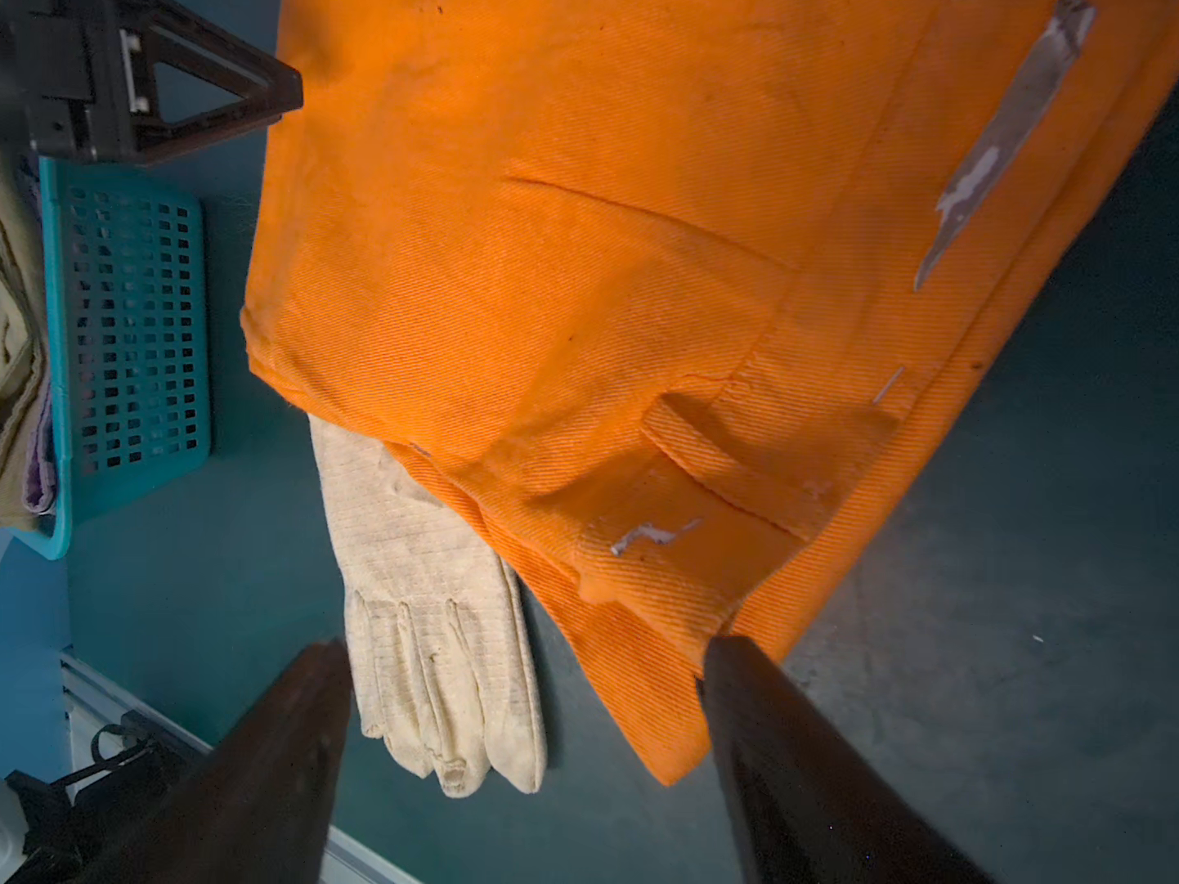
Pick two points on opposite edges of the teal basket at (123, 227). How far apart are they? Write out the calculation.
Actual size ≈ 10.0 cm
Opposite edges: (51, 359), (207, 370)
Apparent size = √((207 - 51)² + (370 - 359)²) = 156 px
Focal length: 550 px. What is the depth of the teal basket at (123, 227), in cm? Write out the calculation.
Distance from the camera = focal length × actual size / apparent size = 550 × 10.0 / 156 = 35.3 cm
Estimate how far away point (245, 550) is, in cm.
39.9
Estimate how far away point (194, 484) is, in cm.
44.1
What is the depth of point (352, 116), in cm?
26.5
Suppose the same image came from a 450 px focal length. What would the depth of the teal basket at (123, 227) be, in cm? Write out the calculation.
Distance from the camera = focal length × actual size / apparent size = 450 × 10.0 / 156 = 28.8 cm
